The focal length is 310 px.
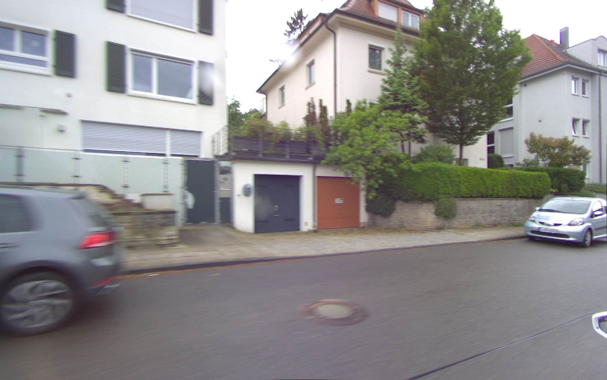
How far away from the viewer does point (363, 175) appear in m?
14.2

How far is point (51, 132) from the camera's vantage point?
10.6 metres

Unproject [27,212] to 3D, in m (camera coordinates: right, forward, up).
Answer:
(-2.88, 3.22, -0.20)

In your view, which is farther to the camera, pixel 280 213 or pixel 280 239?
pixel 280 213

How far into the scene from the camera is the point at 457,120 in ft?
47.5

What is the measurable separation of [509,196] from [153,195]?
572 inches

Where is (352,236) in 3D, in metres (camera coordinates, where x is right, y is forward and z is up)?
(1.46, 9.65, -1.31)

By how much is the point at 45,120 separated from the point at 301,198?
9.25 metres

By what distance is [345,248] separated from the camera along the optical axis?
7.72 m

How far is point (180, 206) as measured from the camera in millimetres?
10162

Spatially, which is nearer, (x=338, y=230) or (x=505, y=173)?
(x=338, y=230)

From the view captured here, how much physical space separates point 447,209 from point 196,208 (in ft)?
30.4

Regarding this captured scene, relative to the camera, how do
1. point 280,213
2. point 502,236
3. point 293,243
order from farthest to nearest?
point 280,213
point 502,236
point 293,243

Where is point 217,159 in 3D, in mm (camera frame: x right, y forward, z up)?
(-3065, 10827, 1088)

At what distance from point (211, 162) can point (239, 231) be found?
2691 mm

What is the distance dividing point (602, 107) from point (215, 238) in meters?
29.1

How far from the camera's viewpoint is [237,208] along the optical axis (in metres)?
11.3

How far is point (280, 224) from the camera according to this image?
40.8ft

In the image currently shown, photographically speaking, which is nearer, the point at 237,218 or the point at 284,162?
the point at 237,218

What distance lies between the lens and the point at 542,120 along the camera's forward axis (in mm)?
22697

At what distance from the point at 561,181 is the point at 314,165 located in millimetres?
13919

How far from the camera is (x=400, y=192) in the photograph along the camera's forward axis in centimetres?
1283

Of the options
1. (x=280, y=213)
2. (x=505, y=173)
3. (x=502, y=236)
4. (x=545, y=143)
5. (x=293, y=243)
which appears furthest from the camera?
(x=545, y=143)
